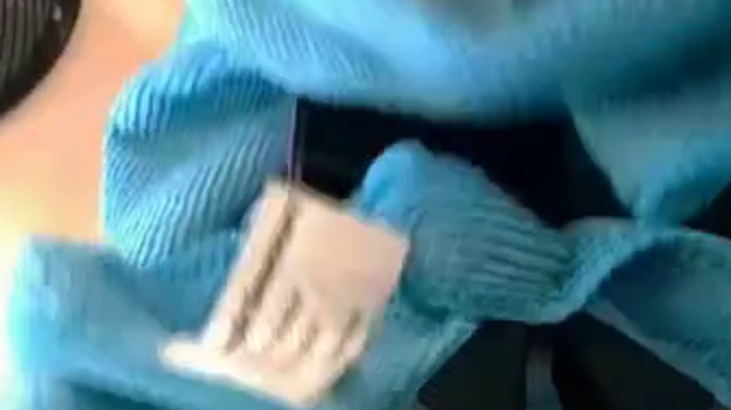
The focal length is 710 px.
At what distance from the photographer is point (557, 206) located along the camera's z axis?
0.113 meters

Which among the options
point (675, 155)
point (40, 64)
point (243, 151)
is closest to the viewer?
point (675, 155)

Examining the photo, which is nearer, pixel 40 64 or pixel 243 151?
pixel 243 151

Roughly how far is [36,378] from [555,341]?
0.247 ft

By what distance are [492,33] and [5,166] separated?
0.511 feet

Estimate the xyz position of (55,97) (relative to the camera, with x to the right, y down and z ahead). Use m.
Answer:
(-0.086, -0.030, 0.215)

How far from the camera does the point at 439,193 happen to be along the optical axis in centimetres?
10.7

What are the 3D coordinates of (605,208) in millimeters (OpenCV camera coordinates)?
(38, 1, 109)

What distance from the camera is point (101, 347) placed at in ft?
0.355

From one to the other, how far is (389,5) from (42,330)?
0.228ft

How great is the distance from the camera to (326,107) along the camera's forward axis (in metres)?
0.125

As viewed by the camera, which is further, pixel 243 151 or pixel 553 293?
pixel 243 151

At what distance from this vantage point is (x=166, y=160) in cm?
13.3

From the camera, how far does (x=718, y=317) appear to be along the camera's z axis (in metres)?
0.097

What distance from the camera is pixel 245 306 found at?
108 millimetres

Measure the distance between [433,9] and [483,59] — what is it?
1.1 centimetres

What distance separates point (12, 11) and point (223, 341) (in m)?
0.155

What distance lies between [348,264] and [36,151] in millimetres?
135

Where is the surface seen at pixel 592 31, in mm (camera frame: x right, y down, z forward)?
(33, -25, 99)

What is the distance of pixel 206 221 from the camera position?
0.127m

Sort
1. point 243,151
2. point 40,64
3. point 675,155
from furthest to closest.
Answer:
point 40,64, point 243,151, point 675,155

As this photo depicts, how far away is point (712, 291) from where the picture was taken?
0.097 metres
